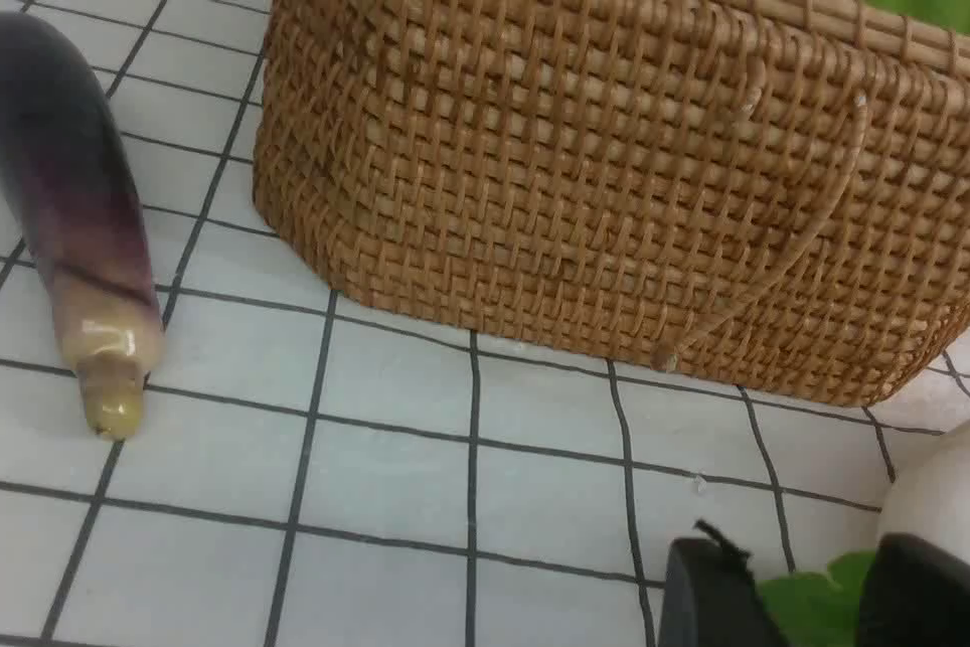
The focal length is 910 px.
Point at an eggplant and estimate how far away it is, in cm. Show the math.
Position in the image: (58, 200)
Opposite edges: (23, 240), (136, 193)
Span in the image = √((136 − 23)² + (240 − 193)²) = 122 px
Actual span ≈ 3.4 cm
Depth = focal length × actual span ÷ span in the image = 910 × 3.4 ÷ 122 = 25.4 cm
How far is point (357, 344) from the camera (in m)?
0.282
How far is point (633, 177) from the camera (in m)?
0.247
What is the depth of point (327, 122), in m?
0.262
